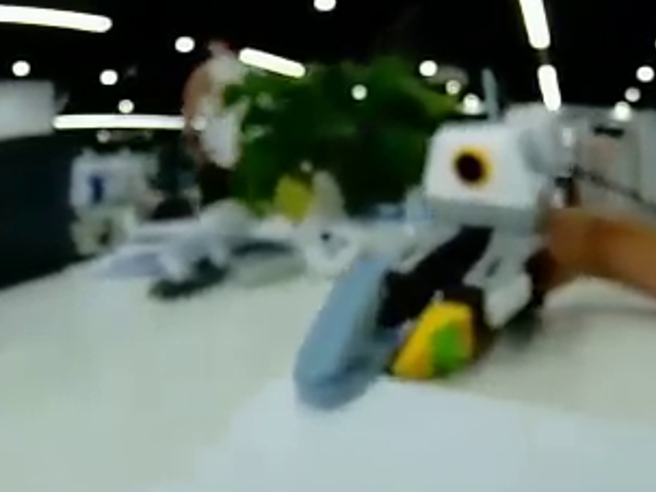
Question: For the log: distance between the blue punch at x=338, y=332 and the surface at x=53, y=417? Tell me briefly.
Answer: Straight line: 16.5 centimeters.

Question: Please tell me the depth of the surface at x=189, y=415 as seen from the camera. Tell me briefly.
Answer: It's 20.4 centimeters away.

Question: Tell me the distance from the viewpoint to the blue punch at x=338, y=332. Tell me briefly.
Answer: Maybe 19.0 centimeters.

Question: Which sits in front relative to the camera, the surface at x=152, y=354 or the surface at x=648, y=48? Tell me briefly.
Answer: The nearer one is the surface at x=152, y=354.

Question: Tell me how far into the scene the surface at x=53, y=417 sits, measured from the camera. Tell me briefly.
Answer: The surface at x=53, y=417 sits about 20.5 centimeters away.

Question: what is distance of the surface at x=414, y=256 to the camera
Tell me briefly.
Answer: That's 28.5 centimeters.

